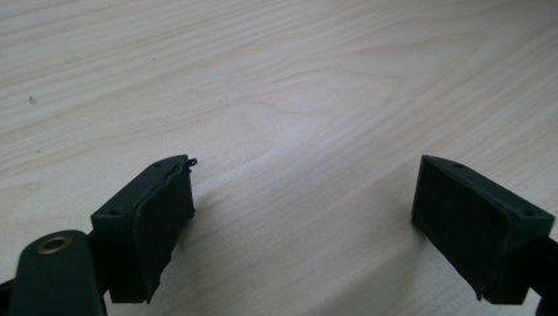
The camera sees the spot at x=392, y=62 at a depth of 137 mm.
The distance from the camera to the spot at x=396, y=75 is 133 mm.
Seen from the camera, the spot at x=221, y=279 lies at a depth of 93 mm.
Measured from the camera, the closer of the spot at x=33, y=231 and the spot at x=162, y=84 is the spot at x=33, y=231.
